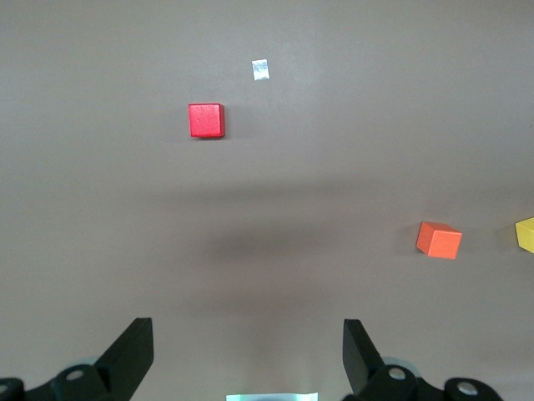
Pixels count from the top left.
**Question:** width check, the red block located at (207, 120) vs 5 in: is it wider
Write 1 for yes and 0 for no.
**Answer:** 0

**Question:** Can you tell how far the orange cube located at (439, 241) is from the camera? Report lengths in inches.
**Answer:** approximately 21.6 in

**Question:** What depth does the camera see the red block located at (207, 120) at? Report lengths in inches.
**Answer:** approximately 19.5 in

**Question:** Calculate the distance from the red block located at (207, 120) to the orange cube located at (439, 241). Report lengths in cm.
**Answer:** approximately 43.2 cm

